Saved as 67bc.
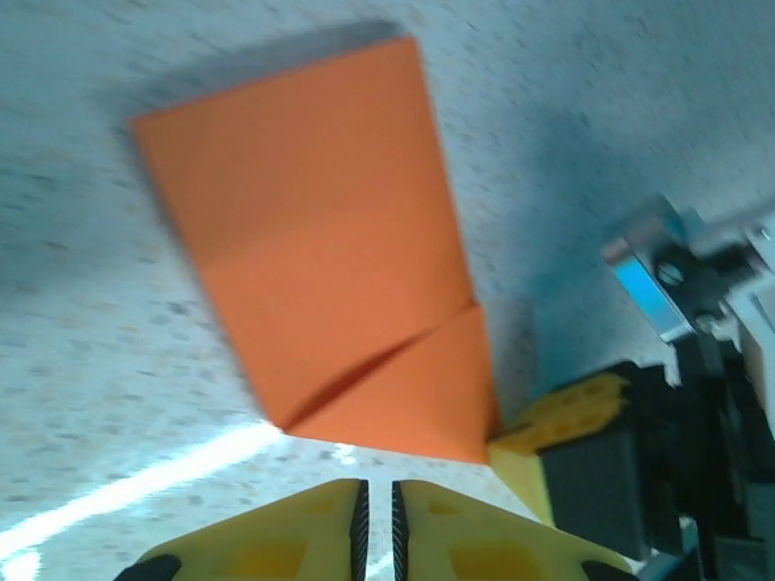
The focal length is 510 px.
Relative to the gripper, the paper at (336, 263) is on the left.
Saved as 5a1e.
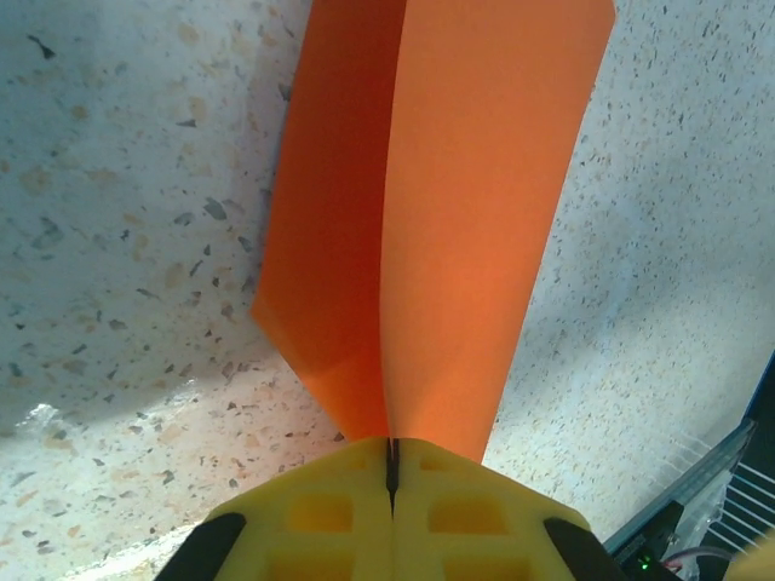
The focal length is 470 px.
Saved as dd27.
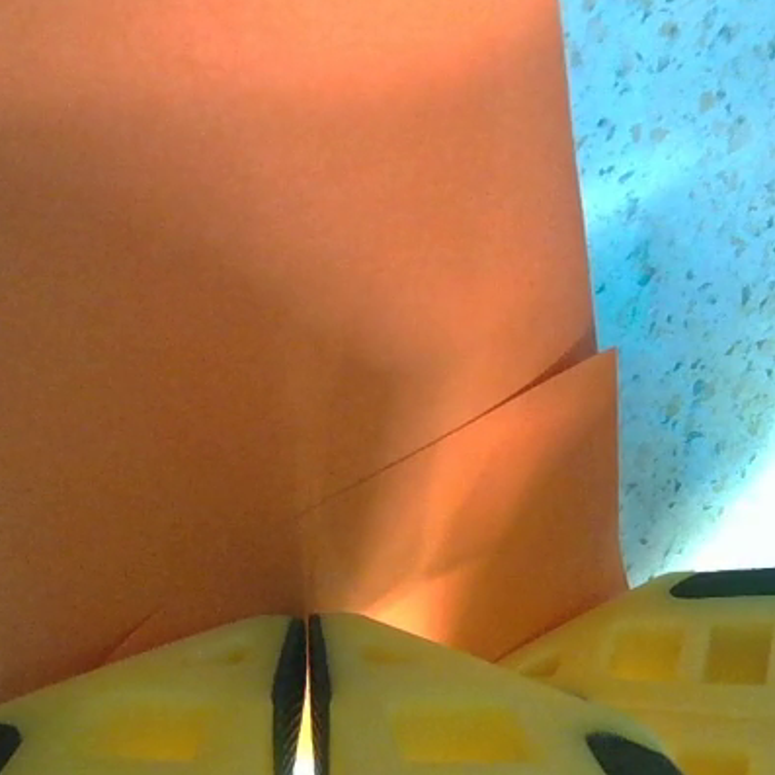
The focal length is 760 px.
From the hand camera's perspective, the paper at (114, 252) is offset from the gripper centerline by 52 mm up.
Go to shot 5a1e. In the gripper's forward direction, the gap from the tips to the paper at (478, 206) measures 52 mm.
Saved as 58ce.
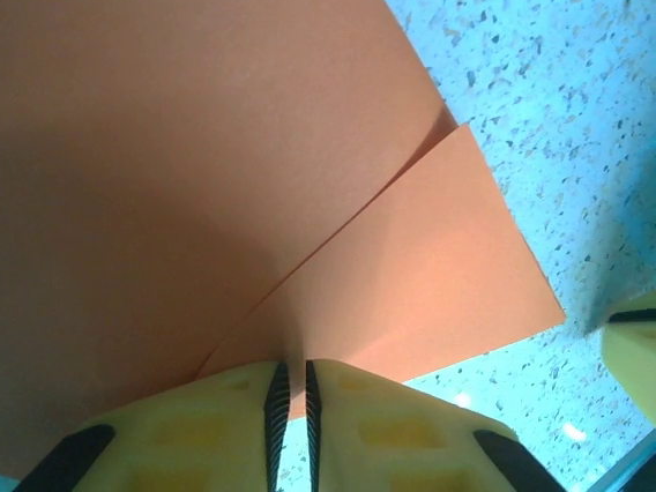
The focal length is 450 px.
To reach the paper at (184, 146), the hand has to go left.
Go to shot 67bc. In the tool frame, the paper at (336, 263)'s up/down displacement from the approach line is 13 mm up.
